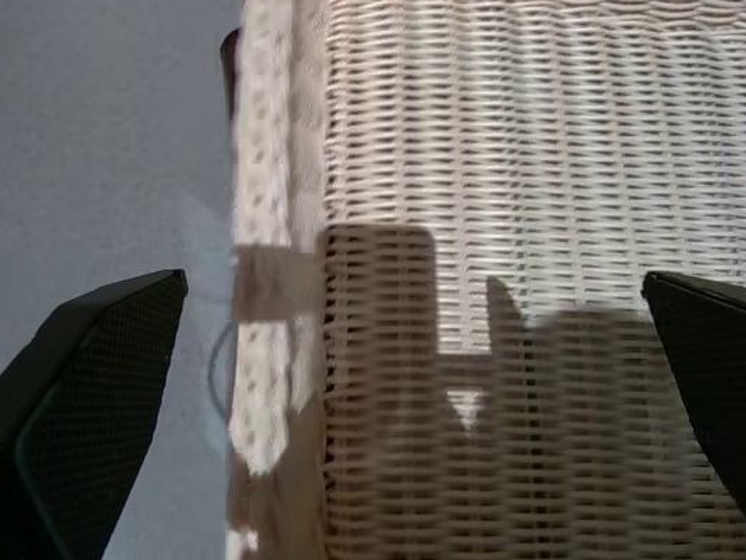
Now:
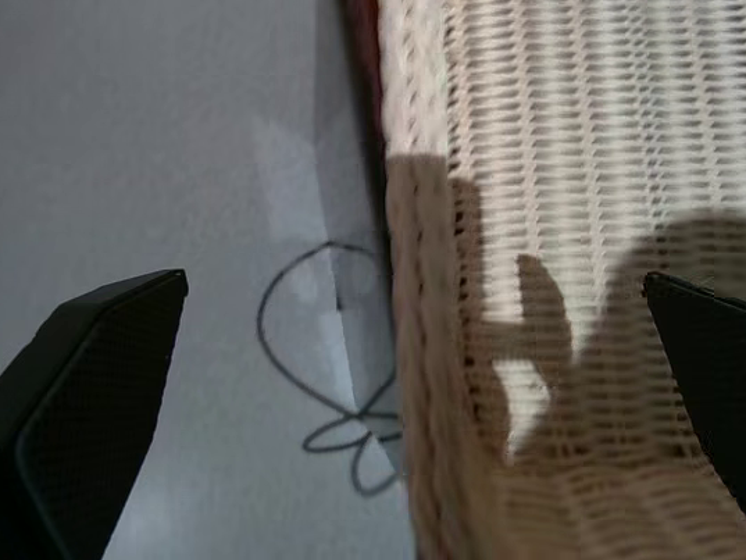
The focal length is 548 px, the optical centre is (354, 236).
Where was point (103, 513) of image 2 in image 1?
on the gripper
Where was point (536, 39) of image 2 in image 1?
[415, 149]
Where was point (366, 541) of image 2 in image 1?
out of view
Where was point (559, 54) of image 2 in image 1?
[436, 164]
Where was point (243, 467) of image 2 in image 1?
out of view
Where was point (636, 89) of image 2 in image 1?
[510, 199]
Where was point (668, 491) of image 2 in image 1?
out of view
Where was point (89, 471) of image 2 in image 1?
on the gripper
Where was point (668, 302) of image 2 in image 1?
on the gripper
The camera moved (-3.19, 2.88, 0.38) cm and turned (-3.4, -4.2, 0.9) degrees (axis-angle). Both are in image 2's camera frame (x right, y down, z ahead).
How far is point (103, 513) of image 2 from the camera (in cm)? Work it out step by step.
Same point in image 1: it moves with the camera, so can't triangulate
Depth ≈ 7.9 cm
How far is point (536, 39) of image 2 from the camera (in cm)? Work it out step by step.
Same point in image 1: (415, 149)
Lens distortion: small
With the camera's turn undone = (415, 149) rotated by (3.4, 4.2, -0.9) degrees = (455, 113)
Disparity in x = 455 - 536 = -81 px
Pixels from centre = 455 - 354 = 101 px
Depth = (focal length · move right - pixels from centre · move ahead) / disparity = (548 · (-3.19) - 101 · 0.38) / (-81) = (-1748.12 - 38.38) / (-81) = -1786.5 / (-81) = 22.1 cm
